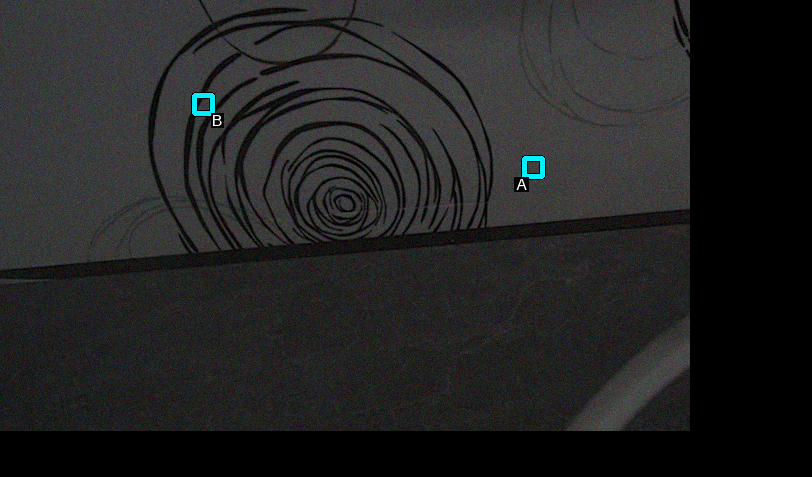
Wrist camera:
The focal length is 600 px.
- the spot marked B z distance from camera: 587 mm
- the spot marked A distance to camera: 592 mm
